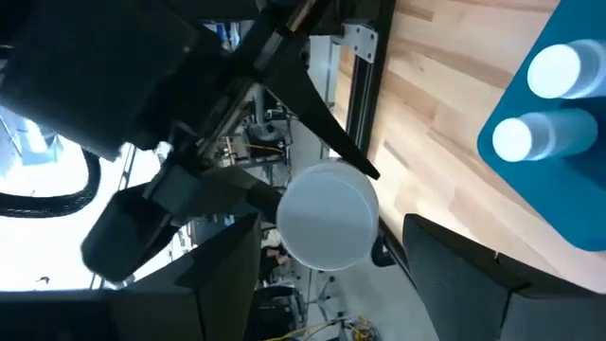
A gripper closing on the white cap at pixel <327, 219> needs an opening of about 36 mm.
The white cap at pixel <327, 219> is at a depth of 108 mm.
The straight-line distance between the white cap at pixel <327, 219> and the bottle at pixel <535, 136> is 216 mm.
